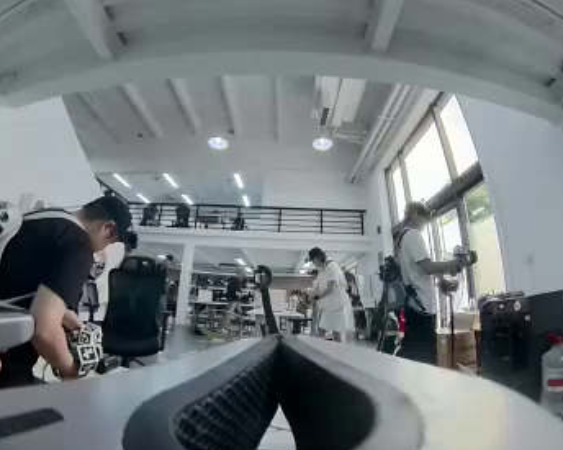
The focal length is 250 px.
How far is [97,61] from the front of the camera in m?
1.541

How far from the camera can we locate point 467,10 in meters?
1.202

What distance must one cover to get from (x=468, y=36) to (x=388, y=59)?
0.802 m

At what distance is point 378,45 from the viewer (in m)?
1.447

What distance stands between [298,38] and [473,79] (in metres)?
1.430

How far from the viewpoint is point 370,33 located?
4.730 feet

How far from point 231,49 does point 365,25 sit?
3.367 feet

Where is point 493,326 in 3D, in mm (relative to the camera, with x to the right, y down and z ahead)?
(1975, 970, 1845)

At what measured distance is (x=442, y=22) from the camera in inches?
52.98

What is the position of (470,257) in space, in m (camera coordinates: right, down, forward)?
(1.418, 0.259, 1.616)

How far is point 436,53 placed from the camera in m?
1.541

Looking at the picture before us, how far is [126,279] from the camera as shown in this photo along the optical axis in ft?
7.053

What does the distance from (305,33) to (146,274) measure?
2519 mm

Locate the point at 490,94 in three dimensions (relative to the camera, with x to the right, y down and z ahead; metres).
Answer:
(1.809, -1.104, 1.616)

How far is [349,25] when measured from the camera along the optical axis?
4.984 ft

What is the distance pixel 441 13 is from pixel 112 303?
3.658 m

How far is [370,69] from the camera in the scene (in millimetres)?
1605
